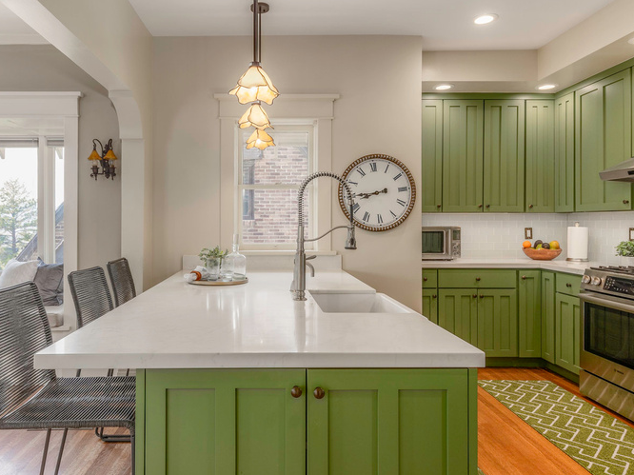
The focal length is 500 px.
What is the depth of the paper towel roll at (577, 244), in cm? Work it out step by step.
Edge pixels: (577, 221), (577, 261)
Physical size ≈ 33.5 cm
Apparent size = 261 - 221 = 40 px
Distance = focal length · physical size / apparent size = 500 · 33.5 / 40 = 418.8 cm
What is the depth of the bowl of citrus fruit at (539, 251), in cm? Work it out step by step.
Edge pixels: (522, 249), (562, 249)
Physical size ≈ 34.5 cm
Apparent size = 562 - 522 = 40 px
Distance = focal length · physical size / apparent size = 500 · 34.5 / 40 = 431.2 cm
